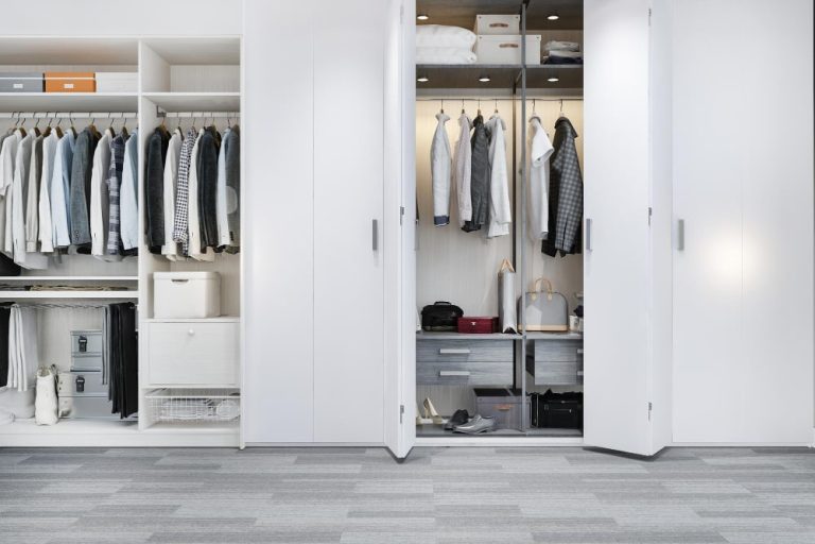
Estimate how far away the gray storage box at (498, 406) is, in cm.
425.4
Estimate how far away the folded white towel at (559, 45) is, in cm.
422.3
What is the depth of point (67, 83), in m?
4.168
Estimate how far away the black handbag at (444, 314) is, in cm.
438.7
